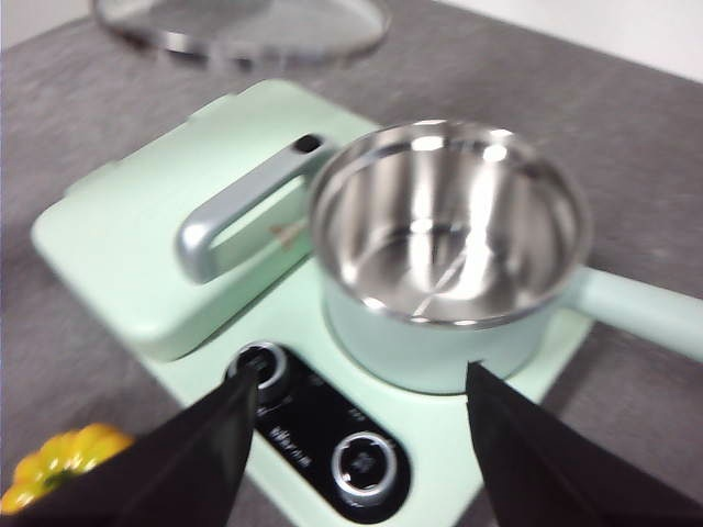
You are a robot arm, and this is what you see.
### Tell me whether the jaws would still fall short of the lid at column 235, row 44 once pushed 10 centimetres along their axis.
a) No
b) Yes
b

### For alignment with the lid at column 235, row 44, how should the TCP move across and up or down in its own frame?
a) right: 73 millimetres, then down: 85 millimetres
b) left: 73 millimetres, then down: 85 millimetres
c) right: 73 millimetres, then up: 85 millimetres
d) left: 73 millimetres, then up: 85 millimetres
d

